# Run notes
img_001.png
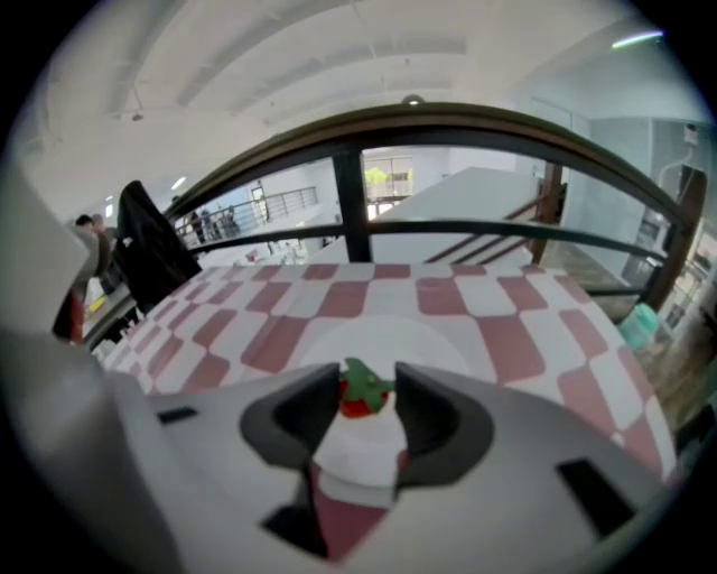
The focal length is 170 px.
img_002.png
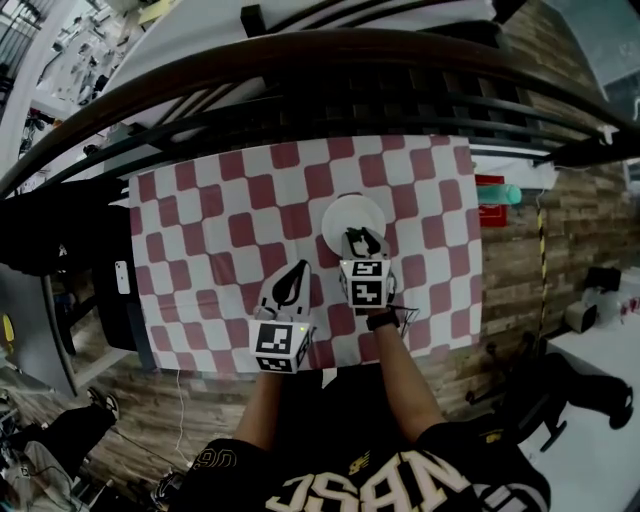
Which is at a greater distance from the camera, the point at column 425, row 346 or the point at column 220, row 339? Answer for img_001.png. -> the point at column 220, row 339
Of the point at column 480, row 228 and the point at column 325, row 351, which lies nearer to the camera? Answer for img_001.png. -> the point at column 325, row 351
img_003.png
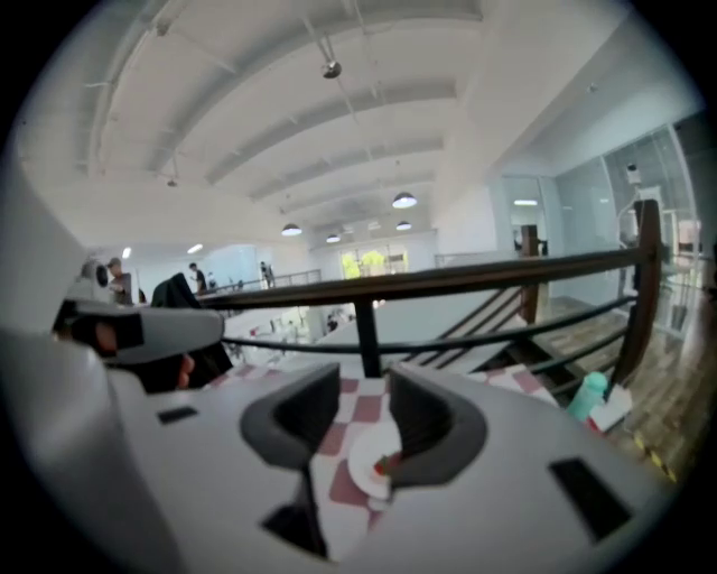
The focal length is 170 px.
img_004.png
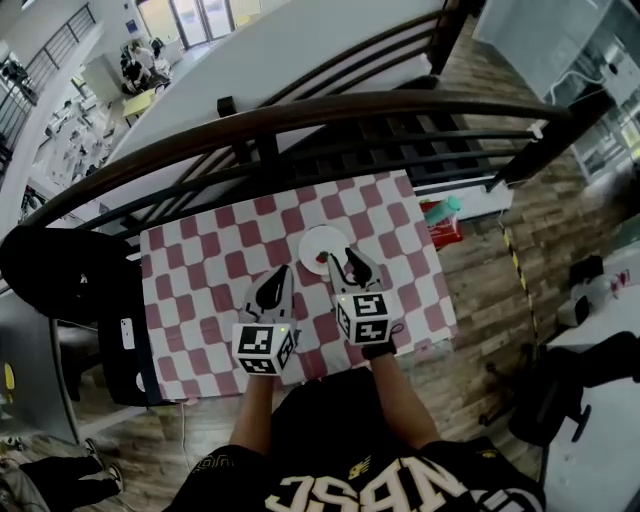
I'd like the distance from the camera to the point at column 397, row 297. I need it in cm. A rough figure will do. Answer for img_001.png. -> 22 cm
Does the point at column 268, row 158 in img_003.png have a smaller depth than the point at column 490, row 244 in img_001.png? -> no
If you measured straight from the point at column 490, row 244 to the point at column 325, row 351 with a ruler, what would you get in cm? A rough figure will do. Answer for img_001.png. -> 200 cm
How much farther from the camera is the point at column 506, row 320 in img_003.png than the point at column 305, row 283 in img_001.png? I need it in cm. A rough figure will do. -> 124 cm
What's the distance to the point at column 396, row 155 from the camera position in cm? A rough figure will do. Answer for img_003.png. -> 330 cm
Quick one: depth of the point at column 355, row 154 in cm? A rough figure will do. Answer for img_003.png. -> 335 cm
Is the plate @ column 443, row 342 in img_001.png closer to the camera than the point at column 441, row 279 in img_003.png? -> yes
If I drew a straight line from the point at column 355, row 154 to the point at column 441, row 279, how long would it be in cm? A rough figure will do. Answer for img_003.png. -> 424 cm
